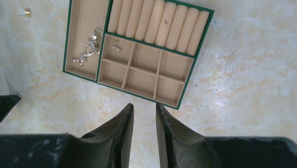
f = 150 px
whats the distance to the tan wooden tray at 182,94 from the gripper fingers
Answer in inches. about 4.2 in
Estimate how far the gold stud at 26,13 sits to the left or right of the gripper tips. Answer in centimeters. 22.1 cm to the left
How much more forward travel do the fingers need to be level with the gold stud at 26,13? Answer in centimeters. about 20.0 cm
